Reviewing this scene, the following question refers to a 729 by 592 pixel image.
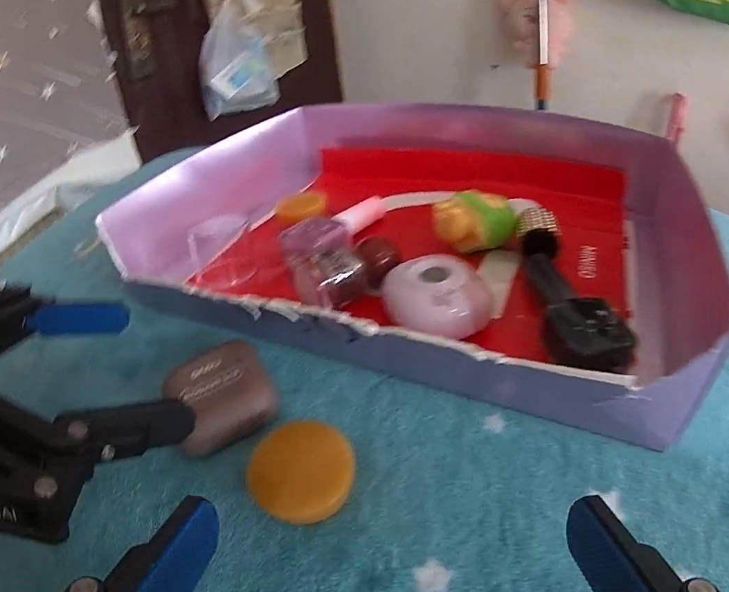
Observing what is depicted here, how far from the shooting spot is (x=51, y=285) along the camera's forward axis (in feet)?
1.098

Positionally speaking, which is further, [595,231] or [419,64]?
[419,64]

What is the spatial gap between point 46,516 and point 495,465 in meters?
0.144

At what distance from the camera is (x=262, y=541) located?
0.403 ft

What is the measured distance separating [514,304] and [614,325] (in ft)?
0.185

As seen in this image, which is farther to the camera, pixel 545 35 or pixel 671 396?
pixel 545 35

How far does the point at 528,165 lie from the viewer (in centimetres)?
29.0

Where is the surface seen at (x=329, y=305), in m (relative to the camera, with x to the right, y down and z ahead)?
(-0.016, 0.004, 0.199)

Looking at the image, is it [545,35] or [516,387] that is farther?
[545,35]

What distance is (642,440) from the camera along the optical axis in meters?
0.123

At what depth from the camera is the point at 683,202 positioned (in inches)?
6.88

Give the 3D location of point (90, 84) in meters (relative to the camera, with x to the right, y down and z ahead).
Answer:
(-0.515, -0.431, 0.612)

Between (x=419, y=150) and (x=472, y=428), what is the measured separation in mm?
240

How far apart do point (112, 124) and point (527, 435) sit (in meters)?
0.873

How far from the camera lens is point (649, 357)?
0.522 ft

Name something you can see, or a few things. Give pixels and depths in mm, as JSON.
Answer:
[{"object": "case", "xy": [221, 398], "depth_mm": 156}, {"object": "puck", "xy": [302, 471], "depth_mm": 126}, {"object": "box", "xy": [695, 286], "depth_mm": 137}]

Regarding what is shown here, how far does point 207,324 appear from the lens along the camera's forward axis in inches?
8.87

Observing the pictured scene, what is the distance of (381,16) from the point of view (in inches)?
44.84
